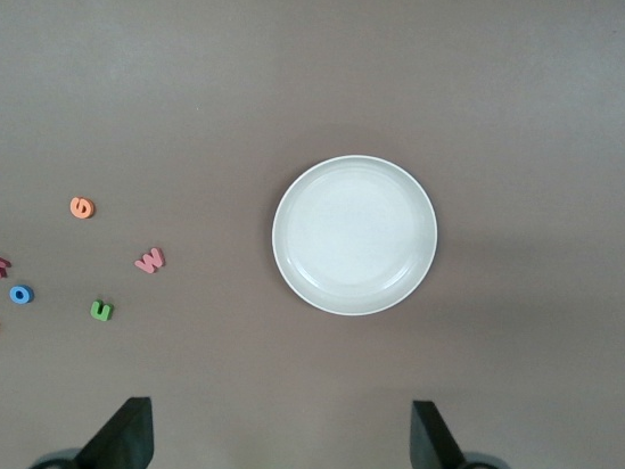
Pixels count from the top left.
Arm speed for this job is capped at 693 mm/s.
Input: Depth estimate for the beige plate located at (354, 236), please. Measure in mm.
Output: 549
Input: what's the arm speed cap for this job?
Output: The arm speed is capped at 693 mm/s.
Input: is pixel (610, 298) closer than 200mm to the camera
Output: No
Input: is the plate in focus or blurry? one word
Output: Focused
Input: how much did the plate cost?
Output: Can't tell from a photo.
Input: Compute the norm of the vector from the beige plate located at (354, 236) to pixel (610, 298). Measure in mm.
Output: 347
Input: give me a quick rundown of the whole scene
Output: A round white plate sits empty on a plain grey-brown surface. Small colourful letter-shaped pieces are scattered to its left, with one cut off at the left edge. Two dark gripper fingers poke in from the bottom.
